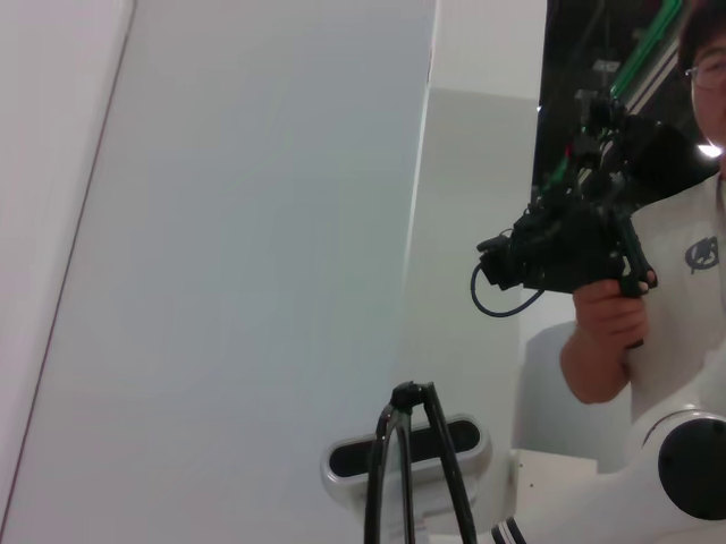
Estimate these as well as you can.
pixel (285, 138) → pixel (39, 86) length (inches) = 10.8
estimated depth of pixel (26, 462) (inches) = 30.0
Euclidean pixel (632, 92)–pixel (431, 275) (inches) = 78.9
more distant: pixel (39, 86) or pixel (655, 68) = pixel (655, 68)
